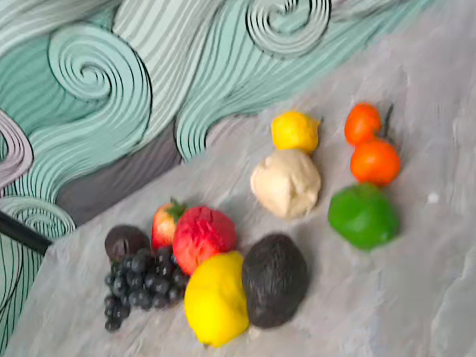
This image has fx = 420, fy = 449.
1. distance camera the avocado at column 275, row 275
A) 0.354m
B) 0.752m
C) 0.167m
A
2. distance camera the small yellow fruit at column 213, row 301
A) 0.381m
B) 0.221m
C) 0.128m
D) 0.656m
A
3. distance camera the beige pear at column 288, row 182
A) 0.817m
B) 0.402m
B
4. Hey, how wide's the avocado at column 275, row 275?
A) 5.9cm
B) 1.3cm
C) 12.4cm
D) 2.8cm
A
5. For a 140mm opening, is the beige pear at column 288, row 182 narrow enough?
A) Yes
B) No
A
